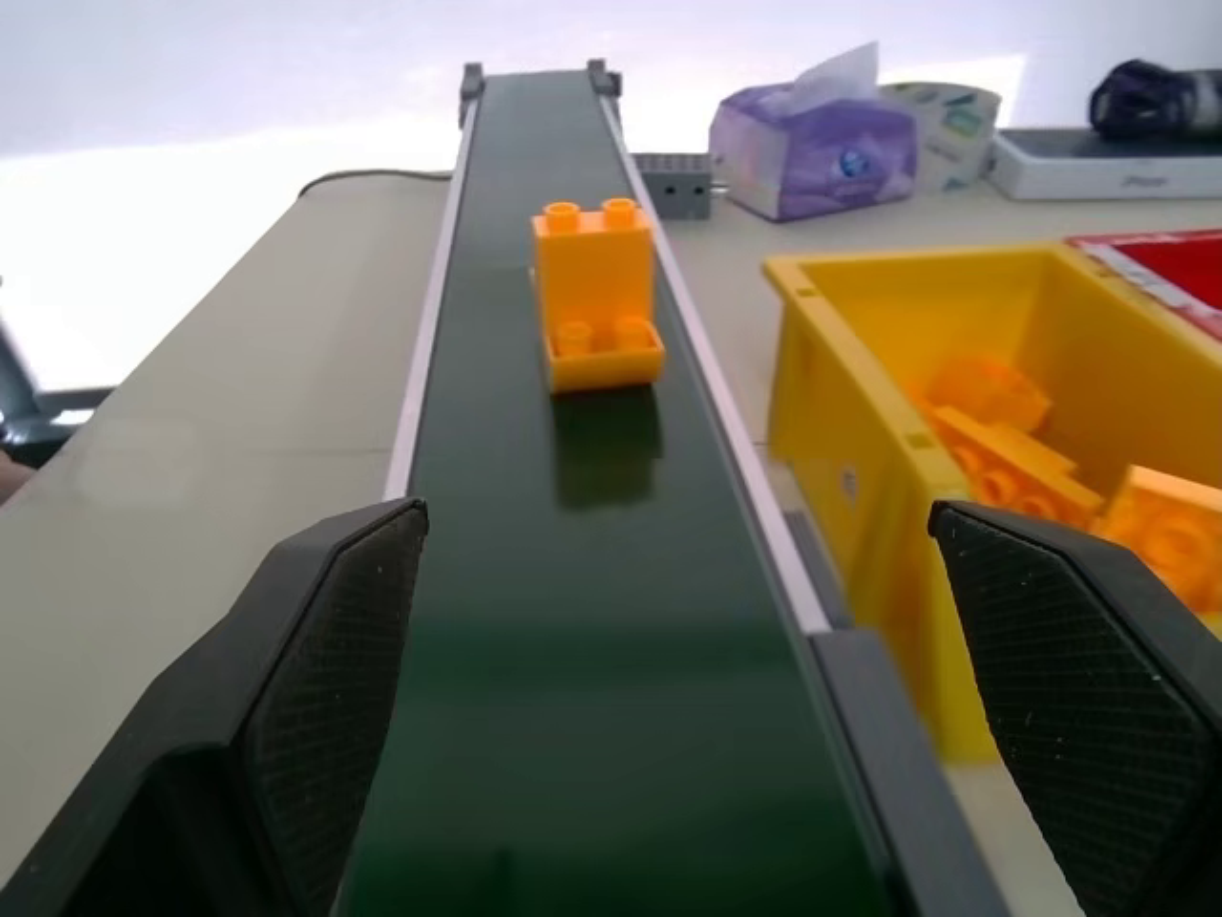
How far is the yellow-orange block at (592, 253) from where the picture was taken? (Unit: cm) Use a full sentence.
The yellow-orange block at (592, 253) is at a depth of 19.5 centimetres.
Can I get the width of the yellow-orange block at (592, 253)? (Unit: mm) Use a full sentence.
The physical width of the yellow-orange block at (592, 253) comes out to 30 millimetres.
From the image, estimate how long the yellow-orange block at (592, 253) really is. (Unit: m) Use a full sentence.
The true length of the yellow-orange block at (592, 253), not its pixel size, is 0.046 metres.
